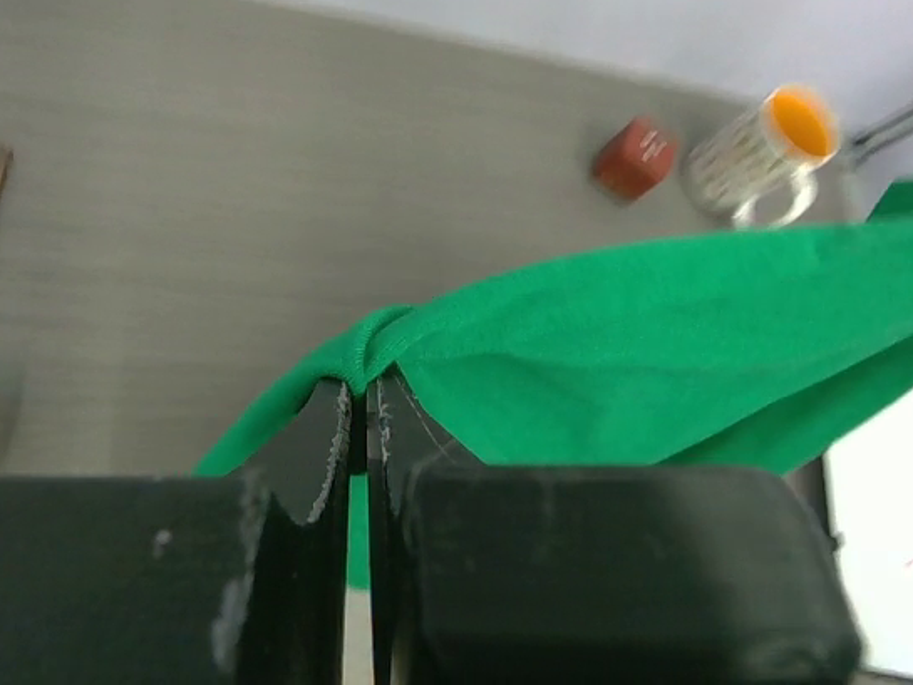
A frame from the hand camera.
Planning a pinch grasp on the red block @ column 634, row 161: how wide is it? (Unit: inches)

3.0

Between the mug @ column 774, row 148 and the red block @ column 634, row 161, what's the distance? (Unit: inches)

5.3

Can you tell how far the mug @ column 774, row 148 is from the camera? (Unit: inches)

25.1

